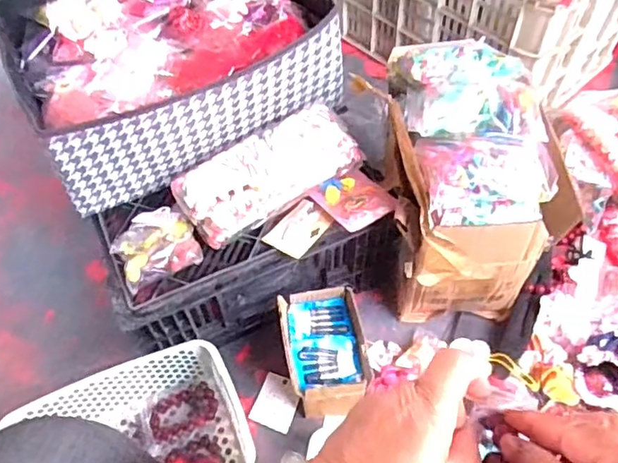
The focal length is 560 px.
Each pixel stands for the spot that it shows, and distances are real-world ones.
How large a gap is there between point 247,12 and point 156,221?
297 millimetres

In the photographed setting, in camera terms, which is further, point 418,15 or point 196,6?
point 418,15

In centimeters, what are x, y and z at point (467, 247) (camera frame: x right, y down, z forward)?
(18.3, 1.8, 66.2)

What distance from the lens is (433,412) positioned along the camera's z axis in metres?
0.278

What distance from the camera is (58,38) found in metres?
0.713

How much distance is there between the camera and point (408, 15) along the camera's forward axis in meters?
1.055

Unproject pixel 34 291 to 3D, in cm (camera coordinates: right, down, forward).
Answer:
(-45.2, 9.9, 90.3)

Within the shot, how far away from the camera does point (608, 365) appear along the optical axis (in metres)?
0.762

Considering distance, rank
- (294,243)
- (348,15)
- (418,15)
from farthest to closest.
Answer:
(348,15) → (418,15) → (294,243)

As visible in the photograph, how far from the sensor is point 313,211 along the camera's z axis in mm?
740

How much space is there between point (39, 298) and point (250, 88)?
0.515m

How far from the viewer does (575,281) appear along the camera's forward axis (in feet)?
2.762

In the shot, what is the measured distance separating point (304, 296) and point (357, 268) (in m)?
0.096

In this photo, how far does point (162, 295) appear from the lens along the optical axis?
67.7cm

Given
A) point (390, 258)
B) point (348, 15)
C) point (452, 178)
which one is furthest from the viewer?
point (348, 15)

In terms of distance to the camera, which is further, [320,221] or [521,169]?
[320,221]

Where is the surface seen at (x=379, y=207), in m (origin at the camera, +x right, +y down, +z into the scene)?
(0.087, -0.029, 0.704)

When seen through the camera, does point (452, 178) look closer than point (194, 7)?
Yes

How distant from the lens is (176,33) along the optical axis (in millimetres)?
700

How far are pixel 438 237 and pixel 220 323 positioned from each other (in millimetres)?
321

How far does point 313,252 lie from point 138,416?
1.087ft

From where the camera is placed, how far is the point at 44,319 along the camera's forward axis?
870mm

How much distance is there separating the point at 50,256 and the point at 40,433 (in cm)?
68.3
